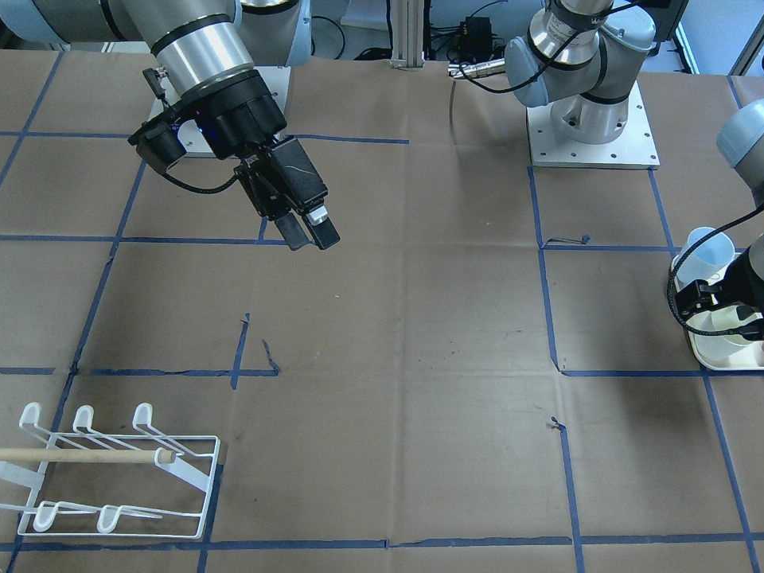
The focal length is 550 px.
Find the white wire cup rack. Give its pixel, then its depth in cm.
(142, 483), 75.7 cm
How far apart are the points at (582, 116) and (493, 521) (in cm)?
74.6
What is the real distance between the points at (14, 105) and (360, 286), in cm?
81.1
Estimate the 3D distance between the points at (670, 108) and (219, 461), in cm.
108.4
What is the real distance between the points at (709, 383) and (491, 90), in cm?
69.8
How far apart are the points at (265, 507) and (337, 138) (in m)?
0.68
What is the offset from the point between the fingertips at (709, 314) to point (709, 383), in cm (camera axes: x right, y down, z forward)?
1.2, 10.8, 2.6
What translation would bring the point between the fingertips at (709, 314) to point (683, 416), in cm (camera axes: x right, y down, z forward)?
-4.1, 15.4, -0.4
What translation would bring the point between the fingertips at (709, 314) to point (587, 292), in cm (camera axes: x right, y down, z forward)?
-15.9, -3.4, 10.2
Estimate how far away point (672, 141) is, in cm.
113.8
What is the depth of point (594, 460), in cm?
80.1
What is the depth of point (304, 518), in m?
0.74
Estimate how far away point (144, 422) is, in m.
0.64
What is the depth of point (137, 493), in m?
0.75
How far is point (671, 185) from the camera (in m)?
1.07
